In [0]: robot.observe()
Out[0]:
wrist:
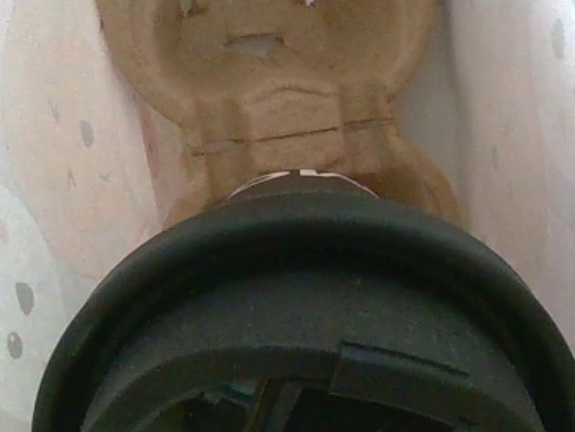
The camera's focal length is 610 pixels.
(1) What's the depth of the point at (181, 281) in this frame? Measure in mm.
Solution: 88 millimetres
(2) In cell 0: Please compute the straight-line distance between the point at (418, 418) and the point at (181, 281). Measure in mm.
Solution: 38 millimetres
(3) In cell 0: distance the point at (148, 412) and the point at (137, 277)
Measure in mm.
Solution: 20 millimetres
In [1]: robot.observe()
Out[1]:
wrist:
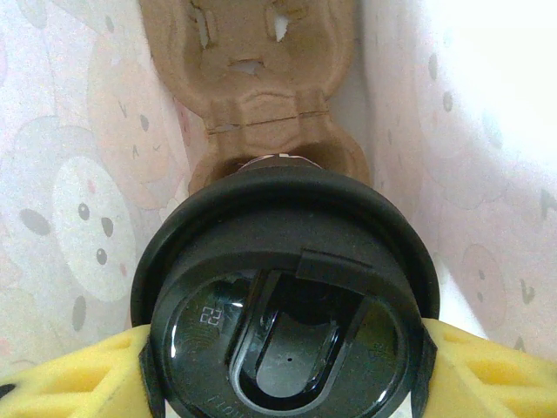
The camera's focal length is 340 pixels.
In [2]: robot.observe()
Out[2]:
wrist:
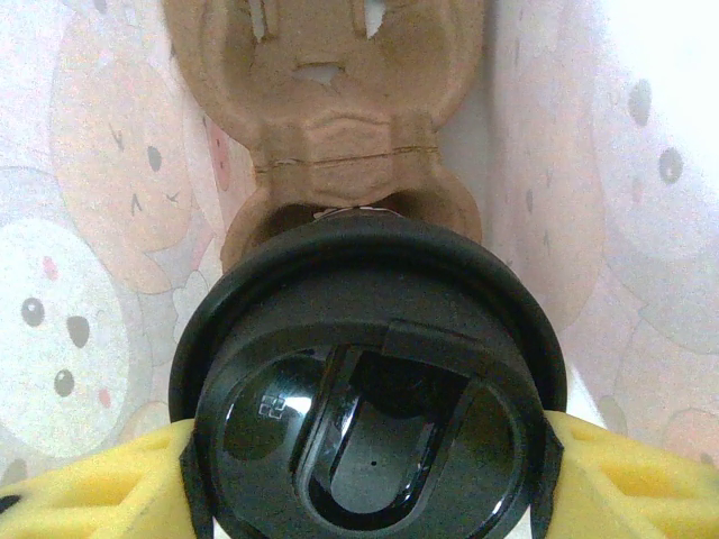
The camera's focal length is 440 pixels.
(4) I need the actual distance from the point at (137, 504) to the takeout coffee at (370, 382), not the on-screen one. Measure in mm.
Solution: 40 millimetres
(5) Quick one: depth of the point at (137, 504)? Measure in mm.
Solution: 63 millimetres
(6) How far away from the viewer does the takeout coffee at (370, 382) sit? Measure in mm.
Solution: 79 millimetres
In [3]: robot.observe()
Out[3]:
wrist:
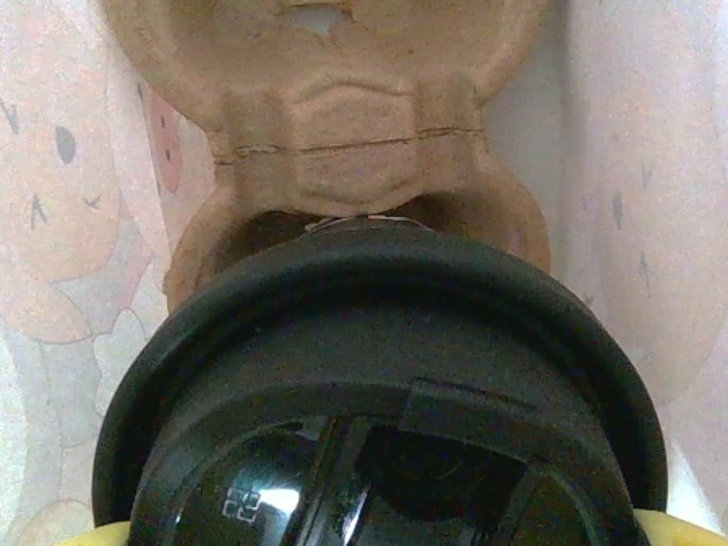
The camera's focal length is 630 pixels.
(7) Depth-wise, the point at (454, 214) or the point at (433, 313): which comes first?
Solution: the point at (433, 313)
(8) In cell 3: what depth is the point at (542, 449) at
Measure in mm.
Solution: 75 millimetres
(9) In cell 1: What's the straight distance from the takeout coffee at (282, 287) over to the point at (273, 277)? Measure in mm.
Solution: 4 millimetres
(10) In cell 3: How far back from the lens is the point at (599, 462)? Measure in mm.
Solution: 76 millimetres
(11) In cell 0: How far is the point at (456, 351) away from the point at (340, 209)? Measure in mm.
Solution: 25 millimetres
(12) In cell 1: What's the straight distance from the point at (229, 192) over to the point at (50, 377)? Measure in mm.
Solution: 55 millimetres
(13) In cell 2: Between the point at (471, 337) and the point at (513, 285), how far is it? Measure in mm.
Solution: 22 millimetres
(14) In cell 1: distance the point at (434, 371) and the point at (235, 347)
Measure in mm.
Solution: 47 millimetres
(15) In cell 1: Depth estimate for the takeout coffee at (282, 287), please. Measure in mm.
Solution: 78 millimetres
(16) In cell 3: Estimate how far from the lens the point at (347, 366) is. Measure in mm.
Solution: 76 millimetres
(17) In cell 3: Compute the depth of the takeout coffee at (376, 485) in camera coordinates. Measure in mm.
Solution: 79 millimetres
